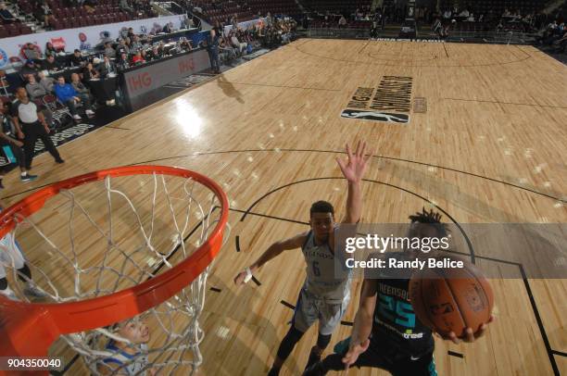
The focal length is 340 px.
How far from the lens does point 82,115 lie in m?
9.30

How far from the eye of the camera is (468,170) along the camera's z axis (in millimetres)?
6273

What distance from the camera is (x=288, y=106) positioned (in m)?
9.86

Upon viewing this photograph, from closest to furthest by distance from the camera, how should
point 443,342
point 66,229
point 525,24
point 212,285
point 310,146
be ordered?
point 443,342
point 212,285
point 66,229
point 310,146
point 525,24

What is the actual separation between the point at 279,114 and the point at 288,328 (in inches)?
265

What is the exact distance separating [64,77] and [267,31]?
12335 millimetres

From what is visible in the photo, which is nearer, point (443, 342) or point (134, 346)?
point (134, 346)

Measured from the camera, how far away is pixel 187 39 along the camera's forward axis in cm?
1677

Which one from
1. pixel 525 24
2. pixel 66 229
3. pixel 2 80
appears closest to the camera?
pixel 66 229

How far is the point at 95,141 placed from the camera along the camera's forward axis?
7805mm

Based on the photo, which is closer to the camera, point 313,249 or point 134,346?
point 134,346

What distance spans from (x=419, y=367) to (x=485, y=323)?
1.73 ft

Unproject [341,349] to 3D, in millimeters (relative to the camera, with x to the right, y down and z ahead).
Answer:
(426, 1188, 2516)

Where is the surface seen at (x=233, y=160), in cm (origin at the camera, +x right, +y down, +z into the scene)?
(-101, -55, 684)

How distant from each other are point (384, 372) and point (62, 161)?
6843 mm

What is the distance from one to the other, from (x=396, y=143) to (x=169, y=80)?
8.17 m

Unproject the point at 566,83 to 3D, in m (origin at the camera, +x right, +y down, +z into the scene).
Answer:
(9.56, -3.52, 11.56)

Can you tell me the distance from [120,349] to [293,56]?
16.1 meters

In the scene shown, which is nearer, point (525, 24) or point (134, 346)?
point (134, 346)

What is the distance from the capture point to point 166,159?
22.6ft

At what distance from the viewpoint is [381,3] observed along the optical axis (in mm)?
27422

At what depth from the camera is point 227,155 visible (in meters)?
7.06

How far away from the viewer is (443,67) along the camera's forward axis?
1395 cm
